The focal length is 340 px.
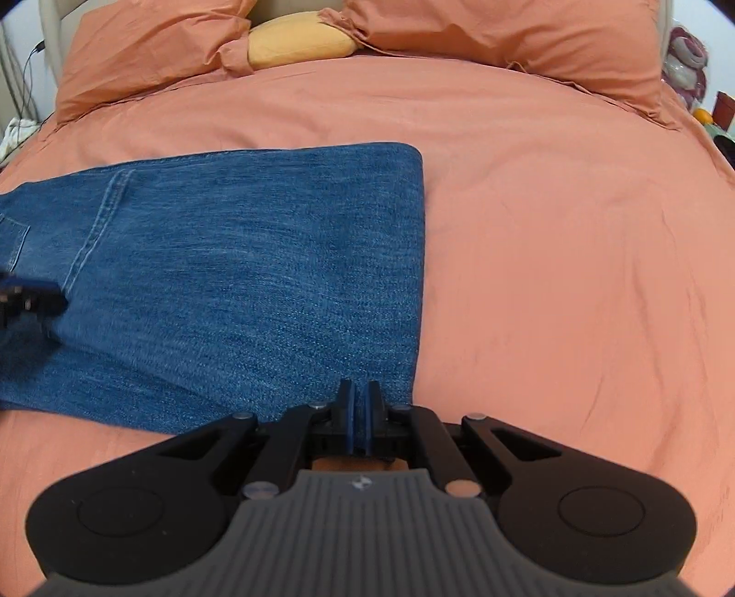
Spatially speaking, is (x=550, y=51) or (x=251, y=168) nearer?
(x=251, y=168)

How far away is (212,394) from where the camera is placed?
13.5cm

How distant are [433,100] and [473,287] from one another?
267 mm

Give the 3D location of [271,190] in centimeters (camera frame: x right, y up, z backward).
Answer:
(-6.6, 8.4, -22.5)

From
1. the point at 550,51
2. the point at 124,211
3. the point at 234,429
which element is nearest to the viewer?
the point at 234,429

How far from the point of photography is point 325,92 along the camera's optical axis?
0.35 meters

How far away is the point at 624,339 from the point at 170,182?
1.165ft

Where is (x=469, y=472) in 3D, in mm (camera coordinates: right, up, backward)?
(21, -33, -62)

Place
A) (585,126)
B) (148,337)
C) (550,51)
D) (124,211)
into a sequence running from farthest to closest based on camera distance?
(550,51), (585,126), (124,211), (148,337)

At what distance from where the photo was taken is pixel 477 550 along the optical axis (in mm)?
41

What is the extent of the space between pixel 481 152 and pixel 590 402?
0.734 feet

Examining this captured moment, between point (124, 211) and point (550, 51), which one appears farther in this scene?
point (550, 51)

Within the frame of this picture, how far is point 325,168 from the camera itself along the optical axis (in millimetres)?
234

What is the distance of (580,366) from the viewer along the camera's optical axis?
6.33 inches

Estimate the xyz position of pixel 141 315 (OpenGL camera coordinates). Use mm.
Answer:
(-119, -2, -155)

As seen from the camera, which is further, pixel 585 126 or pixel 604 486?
pixel 585 126

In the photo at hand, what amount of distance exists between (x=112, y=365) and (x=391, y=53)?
58.8cm

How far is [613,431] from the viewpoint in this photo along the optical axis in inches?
5.55

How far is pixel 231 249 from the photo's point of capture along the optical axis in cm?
19.2

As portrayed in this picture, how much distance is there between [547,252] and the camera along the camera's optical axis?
0.20 meters

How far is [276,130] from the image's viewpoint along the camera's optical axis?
306 mm

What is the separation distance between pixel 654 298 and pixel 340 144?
0.938 feet

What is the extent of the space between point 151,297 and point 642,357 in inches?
11.46
